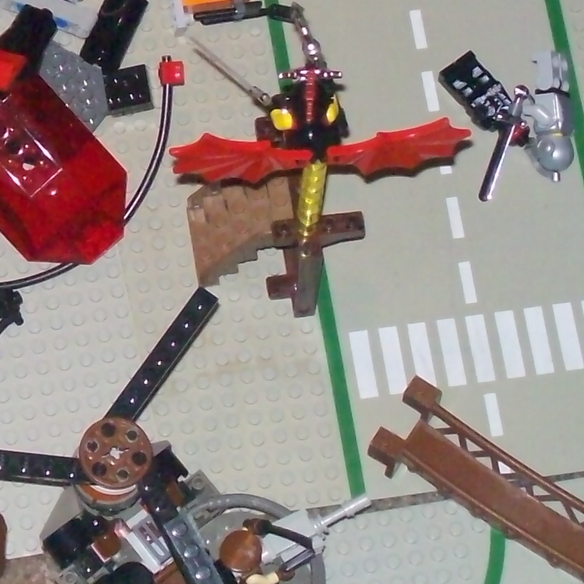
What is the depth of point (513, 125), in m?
1.194
